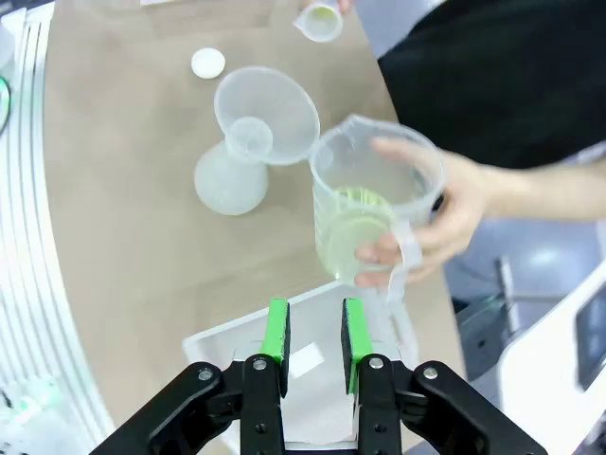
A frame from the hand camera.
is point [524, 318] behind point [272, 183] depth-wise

yep

